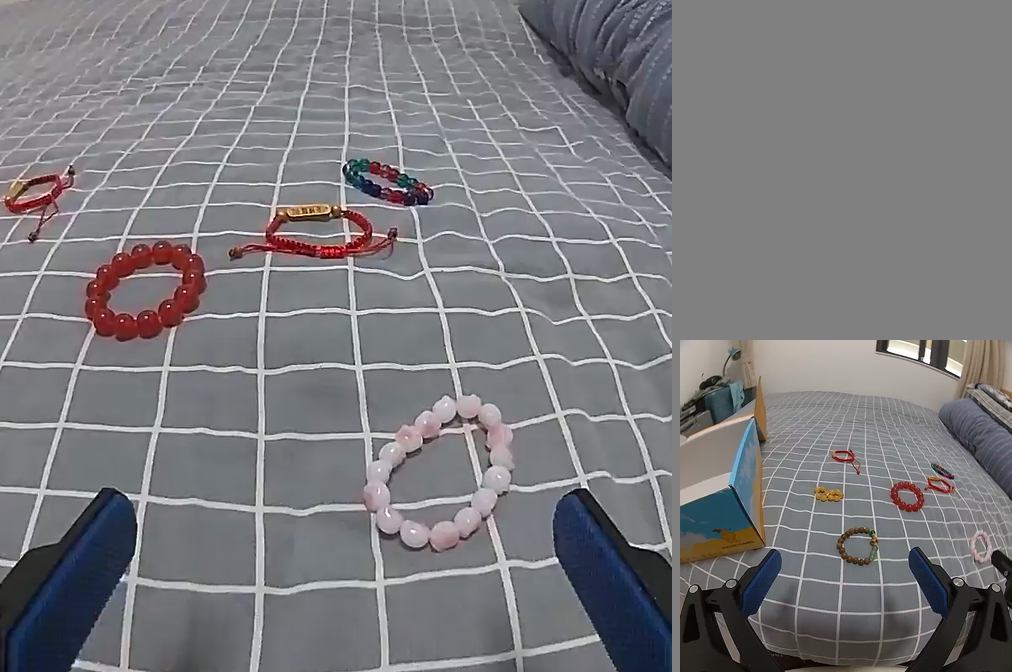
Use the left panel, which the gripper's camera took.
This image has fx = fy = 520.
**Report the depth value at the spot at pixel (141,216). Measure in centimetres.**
33.6 centimetres, roughly.

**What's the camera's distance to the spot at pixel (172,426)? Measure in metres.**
I'd estimate 0.224 metres.

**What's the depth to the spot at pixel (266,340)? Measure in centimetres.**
Roughly 26.3 centimetres from the viewpoint.

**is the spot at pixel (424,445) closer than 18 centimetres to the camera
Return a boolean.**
False

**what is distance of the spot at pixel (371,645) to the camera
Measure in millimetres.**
Estimated at 161 millimetres.

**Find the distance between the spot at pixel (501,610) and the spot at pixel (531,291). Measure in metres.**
Around 0.194 metres, point to point.

